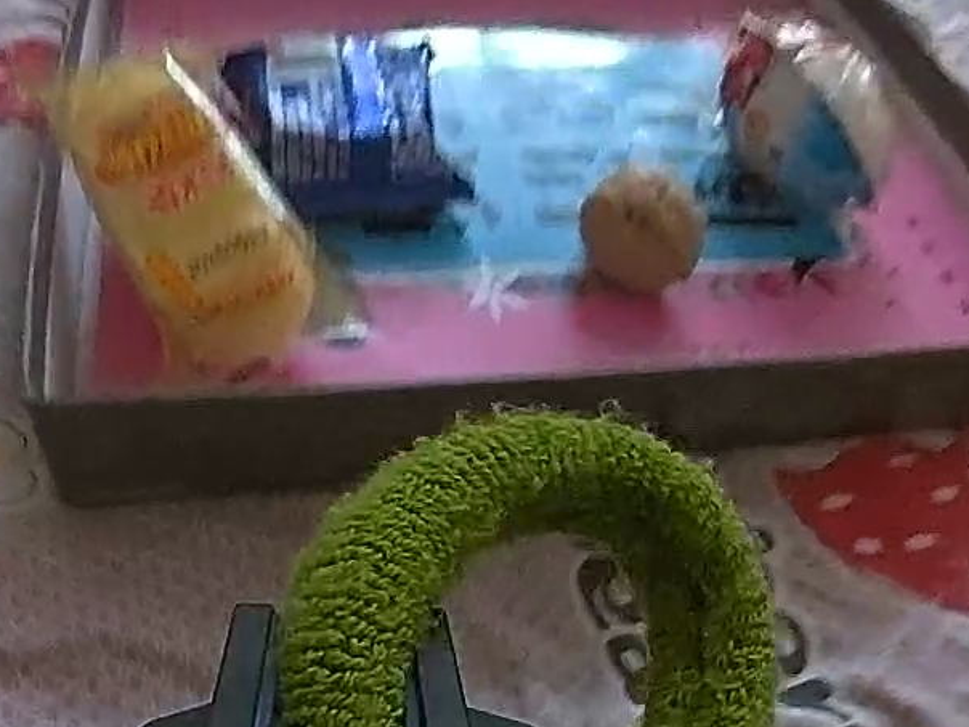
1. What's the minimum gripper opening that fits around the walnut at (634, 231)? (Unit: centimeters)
3.4 centimeters.
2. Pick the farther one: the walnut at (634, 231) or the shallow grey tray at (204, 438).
The walnut.
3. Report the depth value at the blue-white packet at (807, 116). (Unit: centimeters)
26.1 centimeters.
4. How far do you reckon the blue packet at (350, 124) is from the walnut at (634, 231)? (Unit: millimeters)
82 millimeters.
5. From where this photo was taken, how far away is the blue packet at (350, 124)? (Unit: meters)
0.266 meters.
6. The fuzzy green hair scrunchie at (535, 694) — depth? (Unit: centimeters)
19.5 centimeters.
